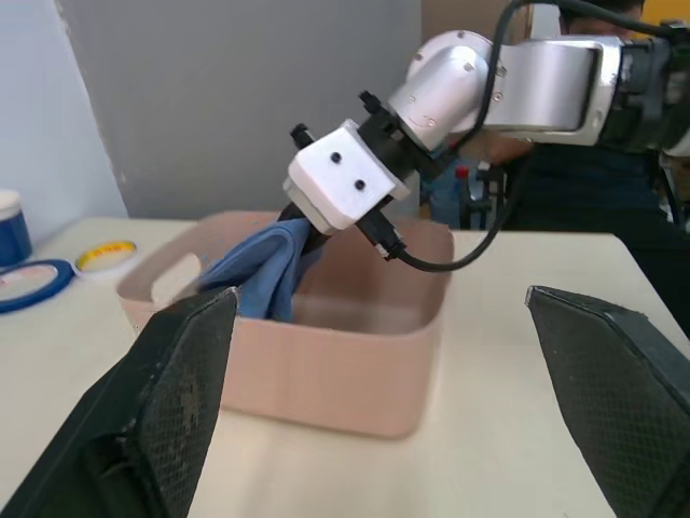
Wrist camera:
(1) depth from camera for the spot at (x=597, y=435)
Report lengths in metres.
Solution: Around 0.074 metres.
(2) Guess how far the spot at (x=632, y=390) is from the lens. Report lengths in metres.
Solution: Around 0.066 metres.
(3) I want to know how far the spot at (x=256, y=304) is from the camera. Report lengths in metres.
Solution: Around 0.300 metres.
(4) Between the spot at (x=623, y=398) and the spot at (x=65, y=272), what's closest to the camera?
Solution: The spot at (x=623, y=398).
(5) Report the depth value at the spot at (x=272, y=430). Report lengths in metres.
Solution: Around 0.310 metres.
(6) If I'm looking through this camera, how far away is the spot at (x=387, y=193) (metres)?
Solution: Around 0.252 metres.
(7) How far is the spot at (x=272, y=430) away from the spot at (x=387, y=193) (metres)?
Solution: Around 0.189 metres.
